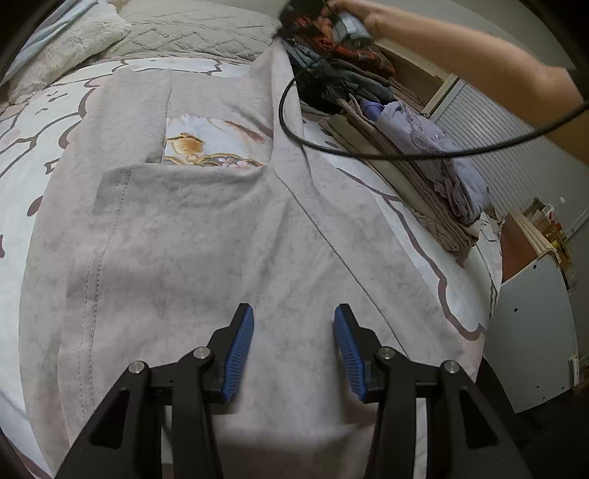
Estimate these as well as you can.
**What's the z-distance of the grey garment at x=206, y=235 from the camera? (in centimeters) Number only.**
12.4

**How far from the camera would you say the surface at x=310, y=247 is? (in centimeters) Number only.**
15.0

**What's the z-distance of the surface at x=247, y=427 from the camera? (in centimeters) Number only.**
7.7

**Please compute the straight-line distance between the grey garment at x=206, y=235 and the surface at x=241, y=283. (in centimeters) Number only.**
3.4

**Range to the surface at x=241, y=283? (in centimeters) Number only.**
12.1

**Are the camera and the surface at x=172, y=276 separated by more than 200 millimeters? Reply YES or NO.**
NO.

